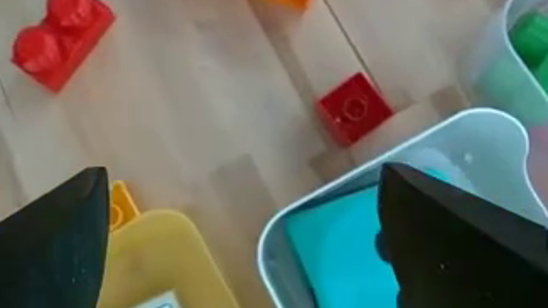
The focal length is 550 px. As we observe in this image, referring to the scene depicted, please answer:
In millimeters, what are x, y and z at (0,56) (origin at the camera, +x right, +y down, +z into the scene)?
(-178, -63, 335)

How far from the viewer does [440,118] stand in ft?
1.138

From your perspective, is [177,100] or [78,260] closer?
[78,260]

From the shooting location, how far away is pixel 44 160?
33.1 cm

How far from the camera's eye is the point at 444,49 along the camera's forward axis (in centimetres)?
35.1

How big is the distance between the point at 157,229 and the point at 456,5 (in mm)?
232

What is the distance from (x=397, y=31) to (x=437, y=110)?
0.180ft

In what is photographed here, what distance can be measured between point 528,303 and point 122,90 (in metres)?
0.300

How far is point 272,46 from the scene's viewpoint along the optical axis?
0.346 meters

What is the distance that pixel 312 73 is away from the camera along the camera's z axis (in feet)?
1.132

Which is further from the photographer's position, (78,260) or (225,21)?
(225,21)

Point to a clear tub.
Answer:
(461, 140)

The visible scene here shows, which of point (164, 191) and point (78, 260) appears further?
point (164, 191)

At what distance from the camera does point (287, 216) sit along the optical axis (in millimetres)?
262

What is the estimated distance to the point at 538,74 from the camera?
0.318 meters

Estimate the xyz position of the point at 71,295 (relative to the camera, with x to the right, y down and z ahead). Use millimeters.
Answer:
(-30, 21, 81)

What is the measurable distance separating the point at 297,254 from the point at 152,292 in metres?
0.112

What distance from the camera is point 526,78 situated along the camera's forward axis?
270mm
